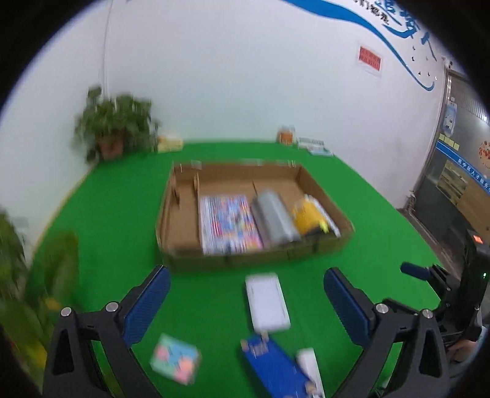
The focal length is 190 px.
Do you know how wide the silver can is? [inches]
Answer:
3.0in
I'd like to know which is nearer the camera: the small colourful cube or the yellow tub.
Answer:
The small colourful cube
Compare the depth of the orange jar and the colourful flat box seen at x=228, y=223; which is closer to the camera?
Answer:
The colourful flat box
Which of the blue box seen at x=273, y=367 and the silver can is at the greater distance from the camera?
Answer:
The silver can
